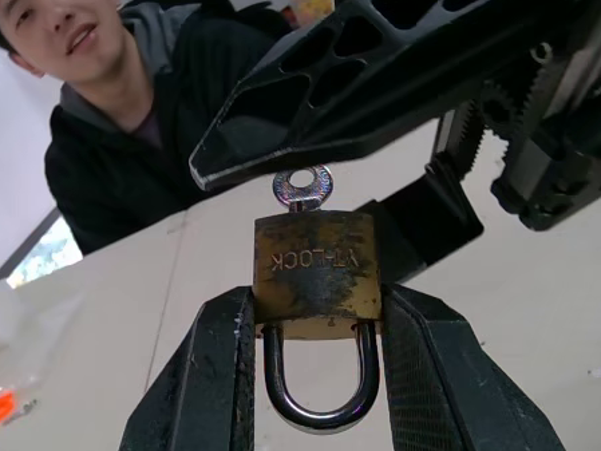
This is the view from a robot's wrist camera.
The spot at (188, 130) lies at a distance from the brass padlock at (315, 280) of about 30.6 inches.
Comparing the small silver key at (307, 192) and the person at (127, 138), the more distant object is the person.
Between the spot at (180, 39) and the brass padlock at (315, 280), the one that lies farther from the camera is the spot at (180, 39).
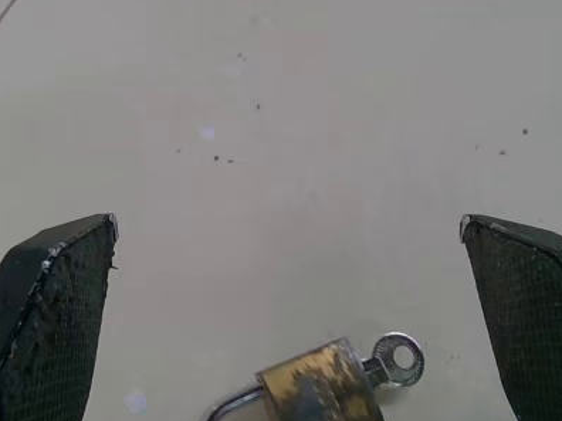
The spot at (305, 112) lies at a distance from the spot at (259, 102) of about 0.6 inches.
Comparing the spot at (31, 376) and the spot at (276, 262), the more distant object is the spot at (276, 262).
Between the spot at (259, 102) and the spot at (281, 302), the one that lies farther from the camera is the spot at (259, 102).
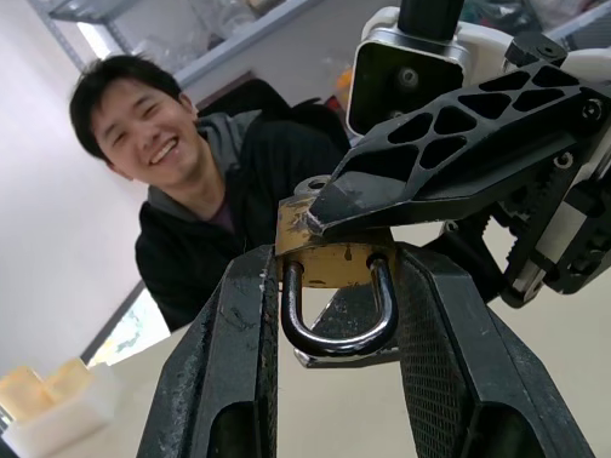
The spot at (335, 264) lies at a distance from the spot at (34, 375) of about 27.2 inches.
Comparing the spot at (34, 375) and the spot at (251, 286), the more distant object is the spot at (34, 375).
Between the spot at (544, 188) and the brass padlock at (329, 262), the one that lies farther from the camera is the spot at (544, 188).
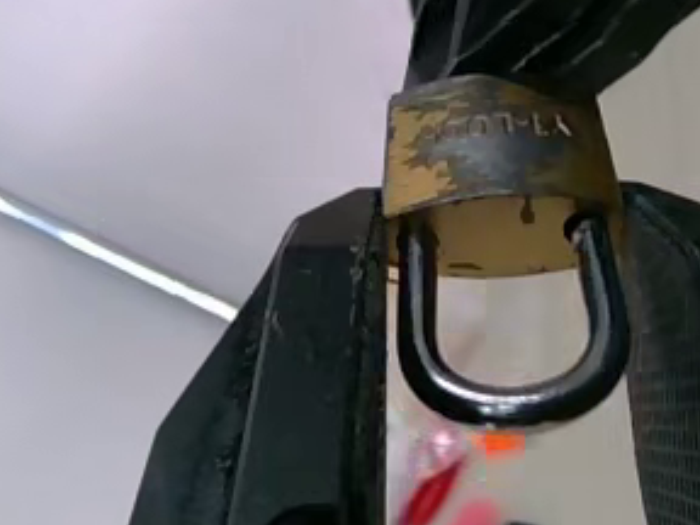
The spot at (574, 251) lies at a distance from the brass padlock at (499, 185) of about 0.5 inches.
Comparing the spot at (370, 346) and the spot at (574, 251), the more distant object is the spot at (574, 251).
